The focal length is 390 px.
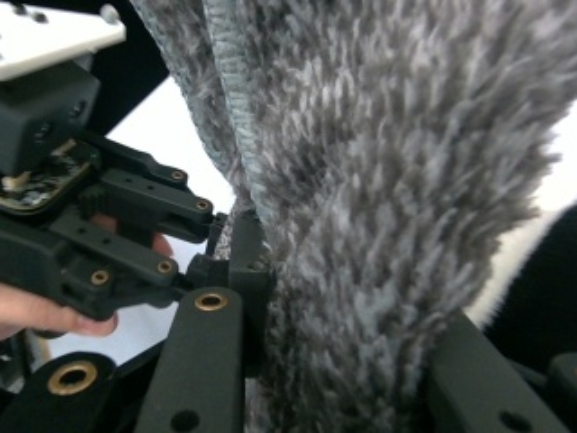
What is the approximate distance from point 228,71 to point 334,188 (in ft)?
0.111

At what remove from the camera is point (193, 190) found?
0.331 meters

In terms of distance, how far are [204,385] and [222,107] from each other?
0.063 m

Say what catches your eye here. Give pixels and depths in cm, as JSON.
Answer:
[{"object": "grey cloth", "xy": [384, 136], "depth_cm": 5.9}]

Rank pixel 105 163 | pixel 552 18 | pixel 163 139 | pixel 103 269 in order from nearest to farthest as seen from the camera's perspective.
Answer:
pixel 552 18
pixel 103 269
pixel 105 163
pixel 163 139

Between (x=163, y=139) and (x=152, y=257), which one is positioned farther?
(x=163, y=139)

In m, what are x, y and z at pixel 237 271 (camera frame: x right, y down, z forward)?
(-0.011, 0.011, 0.081)

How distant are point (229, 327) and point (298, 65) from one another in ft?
0.156

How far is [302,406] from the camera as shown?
0.077 metres

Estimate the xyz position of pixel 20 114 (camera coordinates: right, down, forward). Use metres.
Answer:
(-0.086, -0.033, 0.120)

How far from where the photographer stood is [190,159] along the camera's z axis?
13.77 inches

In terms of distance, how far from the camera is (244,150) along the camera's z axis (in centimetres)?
8.3

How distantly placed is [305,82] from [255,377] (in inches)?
2.49

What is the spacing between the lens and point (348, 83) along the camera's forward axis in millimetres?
63

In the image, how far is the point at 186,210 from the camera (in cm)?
16.7

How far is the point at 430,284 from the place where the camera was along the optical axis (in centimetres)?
6.2

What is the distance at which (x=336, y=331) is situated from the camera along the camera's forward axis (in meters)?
0.068

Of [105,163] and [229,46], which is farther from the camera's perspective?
[105,163]
